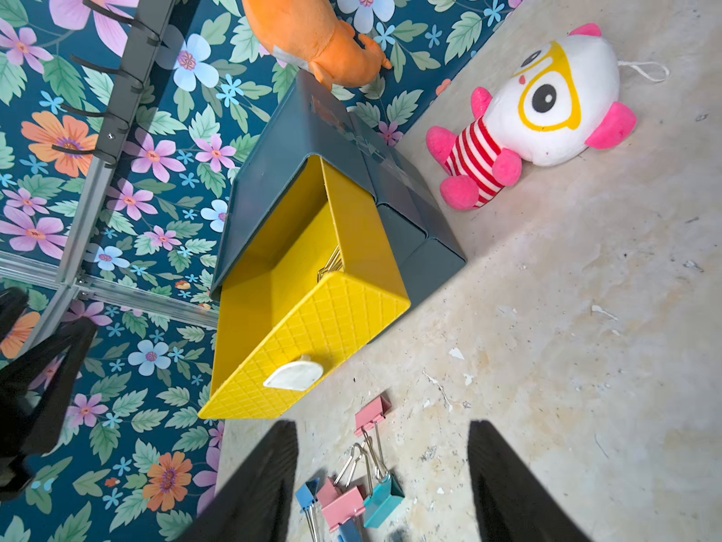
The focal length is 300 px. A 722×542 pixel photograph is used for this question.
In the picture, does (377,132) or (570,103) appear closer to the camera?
(570,103)

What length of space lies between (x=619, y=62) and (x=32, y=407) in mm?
532

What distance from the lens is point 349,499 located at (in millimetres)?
359

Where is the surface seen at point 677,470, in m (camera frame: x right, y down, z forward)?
(0.201, 0.119, 0.184)

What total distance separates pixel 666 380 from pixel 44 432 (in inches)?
15.95

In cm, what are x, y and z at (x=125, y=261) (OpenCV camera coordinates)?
(-54.0, -2.1, 72.5)

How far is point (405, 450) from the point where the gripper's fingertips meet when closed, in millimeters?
284

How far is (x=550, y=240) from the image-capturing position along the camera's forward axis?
28.9 cm

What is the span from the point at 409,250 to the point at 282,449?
0.25 m

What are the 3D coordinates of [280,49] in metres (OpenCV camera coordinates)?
(-0.102, -0.264, 0.388)

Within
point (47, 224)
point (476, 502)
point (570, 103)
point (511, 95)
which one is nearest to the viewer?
point (476, 502)

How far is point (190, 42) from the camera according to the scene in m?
0.45

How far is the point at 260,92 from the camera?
0.51 m

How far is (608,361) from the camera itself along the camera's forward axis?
22.7 cm

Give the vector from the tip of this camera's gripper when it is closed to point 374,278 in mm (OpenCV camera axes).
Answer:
(3, -44, 88)

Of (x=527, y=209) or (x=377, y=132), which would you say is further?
(x=377, y=132)

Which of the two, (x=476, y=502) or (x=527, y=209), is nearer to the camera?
(x=476, y=502)

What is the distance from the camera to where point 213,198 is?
63.8 centimetres

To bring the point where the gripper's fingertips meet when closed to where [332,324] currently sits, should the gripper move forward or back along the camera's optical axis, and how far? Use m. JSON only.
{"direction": "forward", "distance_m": 0.097}

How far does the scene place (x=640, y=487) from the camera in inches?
7.65

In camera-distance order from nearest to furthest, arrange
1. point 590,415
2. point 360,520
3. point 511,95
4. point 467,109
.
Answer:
point 590,415 → point 511,95 → point 360,520 → point 467,109

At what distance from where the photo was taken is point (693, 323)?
0.20 metres

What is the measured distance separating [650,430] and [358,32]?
54.5 centimetres

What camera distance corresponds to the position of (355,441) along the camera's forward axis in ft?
1.32

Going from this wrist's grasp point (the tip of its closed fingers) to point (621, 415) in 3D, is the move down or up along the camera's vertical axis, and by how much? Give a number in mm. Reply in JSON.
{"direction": "down", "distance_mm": 49}

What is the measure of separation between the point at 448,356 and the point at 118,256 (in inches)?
29.74

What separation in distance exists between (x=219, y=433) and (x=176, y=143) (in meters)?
0.68
